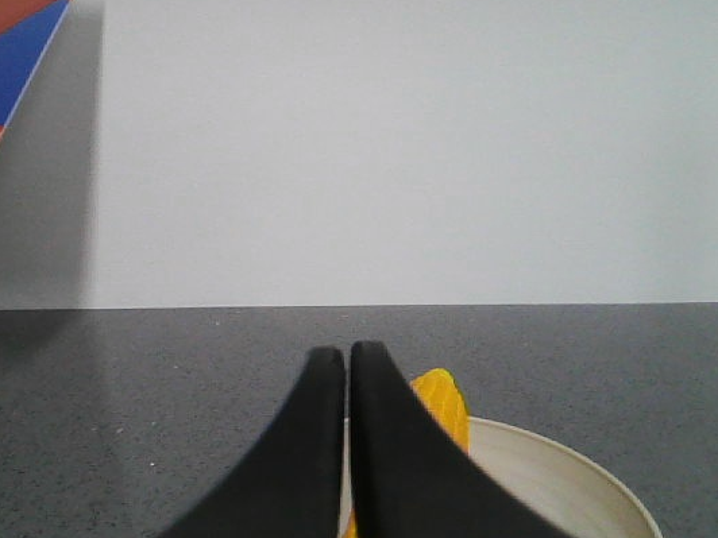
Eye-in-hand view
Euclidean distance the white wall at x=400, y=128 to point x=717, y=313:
36 cm
